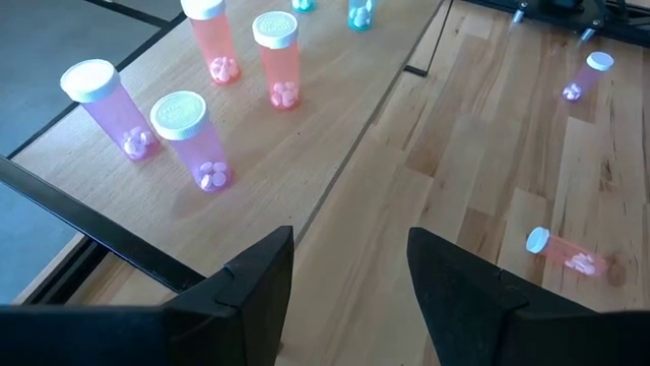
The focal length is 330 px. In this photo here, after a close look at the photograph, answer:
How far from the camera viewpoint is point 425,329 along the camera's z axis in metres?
0.299

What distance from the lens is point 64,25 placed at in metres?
1.953

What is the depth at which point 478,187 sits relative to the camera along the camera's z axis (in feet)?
1.233

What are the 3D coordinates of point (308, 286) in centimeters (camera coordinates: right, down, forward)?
(-1.8, 9.7, 31.8)

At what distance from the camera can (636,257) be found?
0.334 metres

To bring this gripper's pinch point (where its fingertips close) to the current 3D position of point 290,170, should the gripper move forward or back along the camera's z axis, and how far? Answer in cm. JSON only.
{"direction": "forward", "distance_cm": 10.3}

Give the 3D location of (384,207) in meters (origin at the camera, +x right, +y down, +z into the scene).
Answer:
(0.063, 0.024, 0.362)

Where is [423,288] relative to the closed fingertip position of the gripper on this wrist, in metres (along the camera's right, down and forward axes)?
(0.017, 0.010, -0.016)

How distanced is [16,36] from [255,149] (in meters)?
2.573

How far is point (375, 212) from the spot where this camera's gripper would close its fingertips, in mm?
254

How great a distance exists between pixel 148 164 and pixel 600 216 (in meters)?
0.444

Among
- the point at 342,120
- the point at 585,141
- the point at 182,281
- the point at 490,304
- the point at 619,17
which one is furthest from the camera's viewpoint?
the point at 619,17

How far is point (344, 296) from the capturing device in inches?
12.36

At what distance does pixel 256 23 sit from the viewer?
0.633ft

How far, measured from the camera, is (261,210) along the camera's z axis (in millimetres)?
198

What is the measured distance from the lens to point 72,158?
217 millimetres

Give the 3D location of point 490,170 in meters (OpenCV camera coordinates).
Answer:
(0.193, -0.018, 0.388)

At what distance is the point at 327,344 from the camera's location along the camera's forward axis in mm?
293

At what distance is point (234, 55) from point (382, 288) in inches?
9.57

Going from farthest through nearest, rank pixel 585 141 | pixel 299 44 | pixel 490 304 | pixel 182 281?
pixel 585 141
pixel 299 44
pixel 182 281
pixel 490 304

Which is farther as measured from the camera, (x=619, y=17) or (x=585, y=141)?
(x=619, y=17)

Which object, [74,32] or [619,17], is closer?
[619,17]

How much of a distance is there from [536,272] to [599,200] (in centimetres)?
12.8

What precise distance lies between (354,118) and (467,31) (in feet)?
1.342

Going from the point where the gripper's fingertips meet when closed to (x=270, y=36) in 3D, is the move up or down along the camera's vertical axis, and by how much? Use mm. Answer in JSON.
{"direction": "up", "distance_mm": 105}

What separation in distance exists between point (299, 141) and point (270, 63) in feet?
0.174

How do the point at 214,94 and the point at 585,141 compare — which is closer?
the point at 214,94
